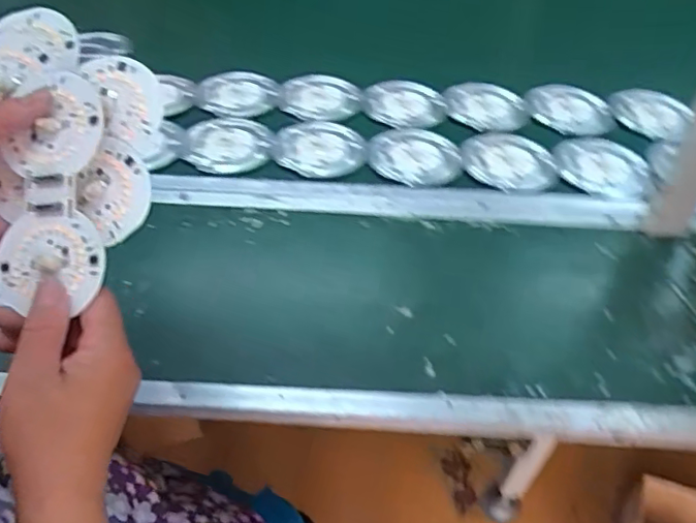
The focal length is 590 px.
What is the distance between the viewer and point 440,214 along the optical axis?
24.44 inches

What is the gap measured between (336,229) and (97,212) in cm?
30.3

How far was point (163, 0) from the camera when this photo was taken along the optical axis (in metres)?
1.300

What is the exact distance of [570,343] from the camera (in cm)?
51.0

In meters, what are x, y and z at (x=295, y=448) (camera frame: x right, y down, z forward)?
(-0.106, 0.380, 1.201)

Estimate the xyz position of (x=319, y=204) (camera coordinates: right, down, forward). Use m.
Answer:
(-0.030, -0.061, 0.631)

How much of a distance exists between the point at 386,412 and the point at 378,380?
0.027 metres

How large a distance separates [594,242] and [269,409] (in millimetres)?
364

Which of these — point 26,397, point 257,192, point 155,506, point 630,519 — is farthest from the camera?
point 630,519

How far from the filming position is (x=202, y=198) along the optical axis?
63.1 cm

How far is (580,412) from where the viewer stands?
1.521ft

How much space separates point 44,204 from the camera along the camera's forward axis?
326mm

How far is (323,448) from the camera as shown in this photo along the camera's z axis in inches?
47.46

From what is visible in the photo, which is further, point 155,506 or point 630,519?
point 630,519

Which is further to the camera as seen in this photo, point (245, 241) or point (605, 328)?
point (245, 241)

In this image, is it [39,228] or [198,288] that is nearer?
[39,228]

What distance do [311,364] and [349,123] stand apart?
1.168 ft

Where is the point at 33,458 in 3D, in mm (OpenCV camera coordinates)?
(-150, 94, 280)

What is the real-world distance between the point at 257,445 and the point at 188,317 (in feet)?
2.424

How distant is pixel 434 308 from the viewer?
53.5 centimetres

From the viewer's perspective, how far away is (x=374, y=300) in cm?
54.5

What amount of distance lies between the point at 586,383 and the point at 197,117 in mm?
538

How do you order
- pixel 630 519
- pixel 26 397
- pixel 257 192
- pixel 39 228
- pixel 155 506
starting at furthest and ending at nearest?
pixel 630 519
pixel 257 192
pixel 155 506
pixel 39 228
pixel 26 397
